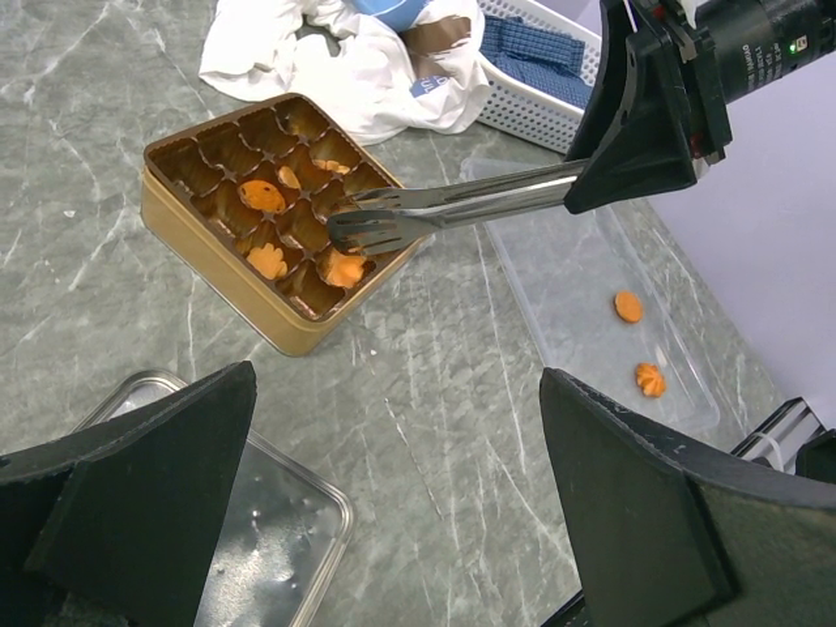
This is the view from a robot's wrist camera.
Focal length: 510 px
Question: To push the square golden-brown divided tin at (196, 209) out of the shot without it ever being centred, should the camera turn right or left?
Answer: right

Question: Relative to the square golden-brown divided tin at (196, 209), is steering to the right a move toward or away from it?
Answer: away from

Question: Splitting the image down the middle, would the right piece hold more or less of the metal tray at (289, 523) than the left piece?
Answer: less

